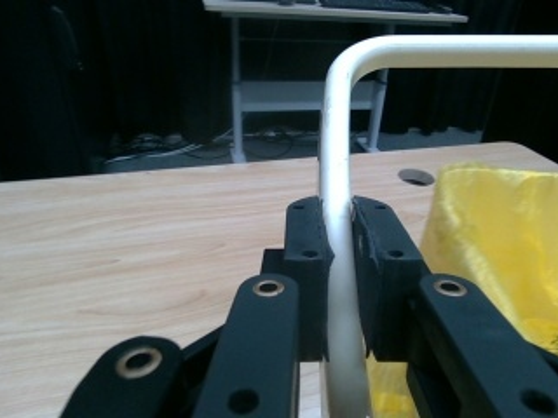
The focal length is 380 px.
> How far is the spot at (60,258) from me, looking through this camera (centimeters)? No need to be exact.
about 36cm
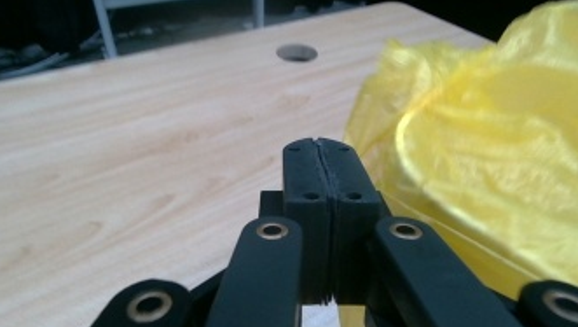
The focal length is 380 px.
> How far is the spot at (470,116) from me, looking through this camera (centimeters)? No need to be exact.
about 13cm
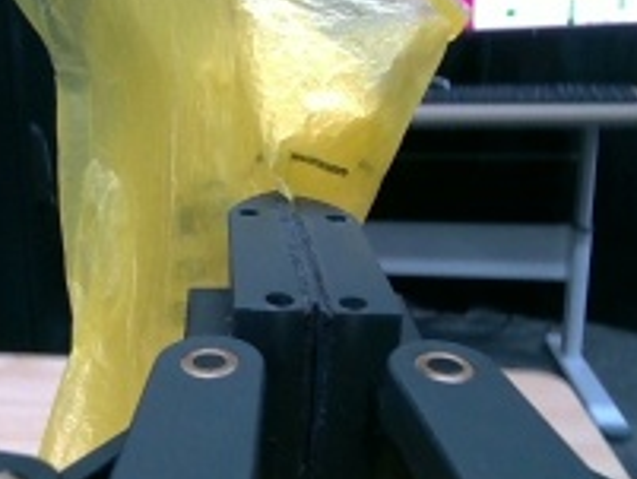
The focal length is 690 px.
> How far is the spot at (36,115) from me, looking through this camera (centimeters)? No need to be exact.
about 155cm
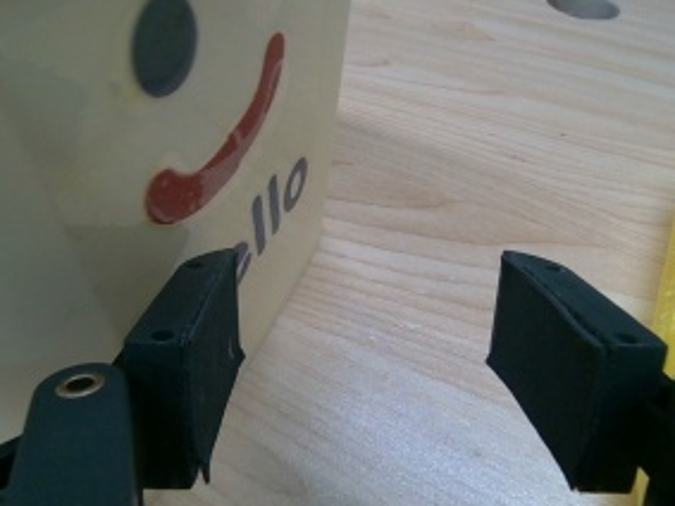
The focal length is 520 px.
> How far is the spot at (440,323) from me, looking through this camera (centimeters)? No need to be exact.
about 18cm
